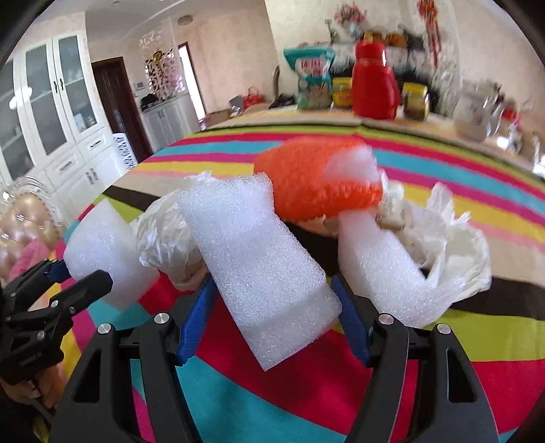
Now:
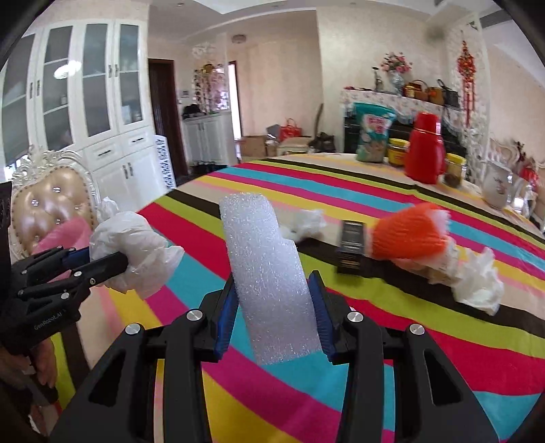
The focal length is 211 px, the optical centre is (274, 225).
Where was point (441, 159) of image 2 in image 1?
[393, 91]
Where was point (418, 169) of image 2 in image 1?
[367, 105]
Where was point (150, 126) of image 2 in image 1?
[105, 127]
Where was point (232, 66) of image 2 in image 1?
[184, 48]
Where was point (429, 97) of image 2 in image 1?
[390, 42]
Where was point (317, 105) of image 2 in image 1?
[274, 68]
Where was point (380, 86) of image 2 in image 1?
[336, 38]
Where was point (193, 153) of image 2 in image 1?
[159, 142]
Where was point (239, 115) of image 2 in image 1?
[199, 94]
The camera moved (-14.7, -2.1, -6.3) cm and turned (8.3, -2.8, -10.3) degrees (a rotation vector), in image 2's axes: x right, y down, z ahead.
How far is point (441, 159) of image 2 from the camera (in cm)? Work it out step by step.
Same point in image 1: (393, 91)
Lens distortion: too large to triangulate
Depth: about 50.1 cm
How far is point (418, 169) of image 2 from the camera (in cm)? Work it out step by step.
Same point in image 1: (367, 105)
Lens distortion: too large to triangulate
Depth: about 55.3 cm
